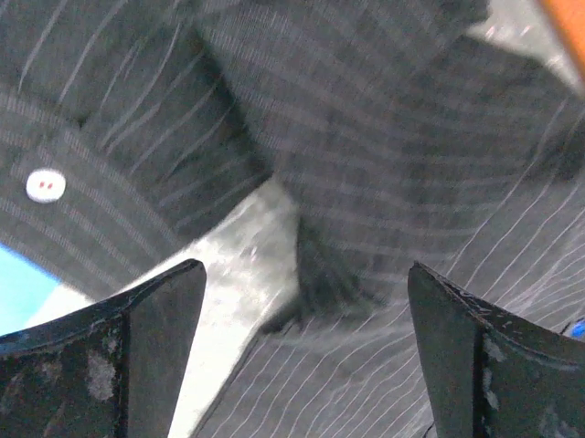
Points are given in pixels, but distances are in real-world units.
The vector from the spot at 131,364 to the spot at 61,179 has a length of 8.4 centimetres.
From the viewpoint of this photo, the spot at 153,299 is 10.5 centimetres away.
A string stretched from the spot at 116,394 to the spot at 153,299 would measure 2.5 centimetres.
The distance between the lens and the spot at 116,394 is 8.7 centimetres.
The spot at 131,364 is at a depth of 9.4 centimetres.
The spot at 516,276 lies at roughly 20.0 centimetres from the camera.
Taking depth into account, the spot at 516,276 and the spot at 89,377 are 19.9 centimetres apart.
